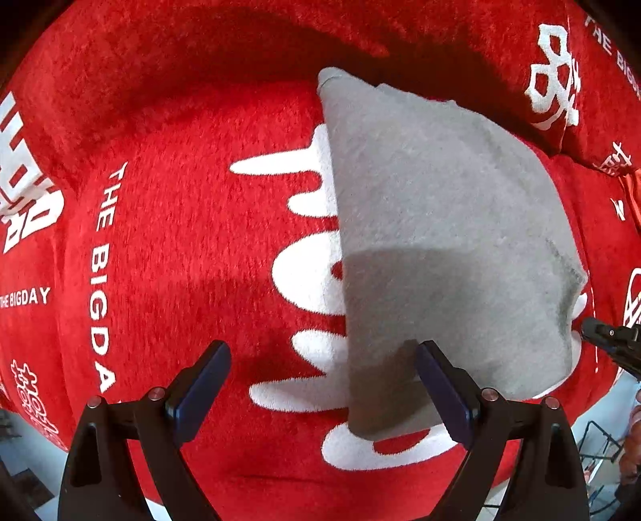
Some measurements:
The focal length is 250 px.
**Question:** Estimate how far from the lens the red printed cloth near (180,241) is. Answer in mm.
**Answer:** 198mm, roughly.

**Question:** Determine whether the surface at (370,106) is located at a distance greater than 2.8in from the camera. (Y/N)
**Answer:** Y

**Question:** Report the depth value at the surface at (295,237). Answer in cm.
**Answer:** Somewhere near 19.4cm.

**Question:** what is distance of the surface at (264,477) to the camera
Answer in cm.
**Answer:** Depth: 15.2cm.

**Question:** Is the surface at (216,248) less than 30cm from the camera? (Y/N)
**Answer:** Y

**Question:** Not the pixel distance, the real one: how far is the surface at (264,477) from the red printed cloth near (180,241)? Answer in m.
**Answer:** I get 0.222m.

